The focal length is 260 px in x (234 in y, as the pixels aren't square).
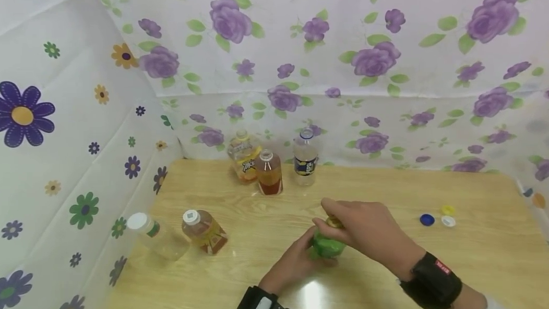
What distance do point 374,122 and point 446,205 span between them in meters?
0.31

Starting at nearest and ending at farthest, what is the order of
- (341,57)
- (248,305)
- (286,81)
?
(248,305), (341,57), (286,81)

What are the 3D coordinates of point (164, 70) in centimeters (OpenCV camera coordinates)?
(-24.1, -20.5, 55.3)

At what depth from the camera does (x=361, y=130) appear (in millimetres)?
670

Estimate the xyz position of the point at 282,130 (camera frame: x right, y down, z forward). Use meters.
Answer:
(0.021, -0.072, 0.695)

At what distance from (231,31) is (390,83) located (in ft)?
1.14

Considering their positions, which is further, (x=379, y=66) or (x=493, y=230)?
(x=493, y=230)

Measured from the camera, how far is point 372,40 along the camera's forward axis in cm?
47.8

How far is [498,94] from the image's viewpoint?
1.802 ft

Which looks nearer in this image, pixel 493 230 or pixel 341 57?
pixel 341 57

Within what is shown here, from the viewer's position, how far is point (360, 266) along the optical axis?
53.4 cm

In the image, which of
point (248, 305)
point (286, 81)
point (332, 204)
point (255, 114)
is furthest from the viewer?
point (255, 114)

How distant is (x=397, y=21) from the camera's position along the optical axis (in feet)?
1.46

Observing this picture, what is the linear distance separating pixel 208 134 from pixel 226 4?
1.231 ft

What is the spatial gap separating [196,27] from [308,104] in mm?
301

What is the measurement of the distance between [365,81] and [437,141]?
0.913 feet

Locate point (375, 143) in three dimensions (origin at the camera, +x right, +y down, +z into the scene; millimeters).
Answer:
(275, -32, 699)

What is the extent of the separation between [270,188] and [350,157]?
252mm

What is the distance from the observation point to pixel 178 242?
0.65 metres

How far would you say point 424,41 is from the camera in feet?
1.53

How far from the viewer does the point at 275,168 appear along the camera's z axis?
0.64 m

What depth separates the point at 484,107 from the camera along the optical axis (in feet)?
1.87
